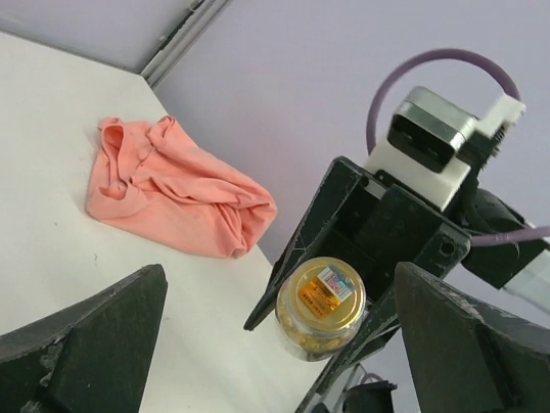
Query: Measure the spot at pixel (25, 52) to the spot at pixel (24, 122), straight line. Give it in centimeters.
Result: 16.2 centimeters
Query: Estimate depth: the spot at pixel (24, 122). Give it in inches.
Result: 20.6 inches
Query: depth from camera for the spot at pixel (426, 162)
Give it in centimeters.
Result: 24.5 centimeters
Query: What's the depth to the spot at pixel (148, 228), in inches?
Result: 22.1 inches
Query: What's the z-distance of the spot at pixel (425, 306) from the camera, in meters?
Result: 0.112 meters
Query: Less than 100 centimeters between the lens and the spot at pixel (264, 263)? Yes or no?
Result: yes
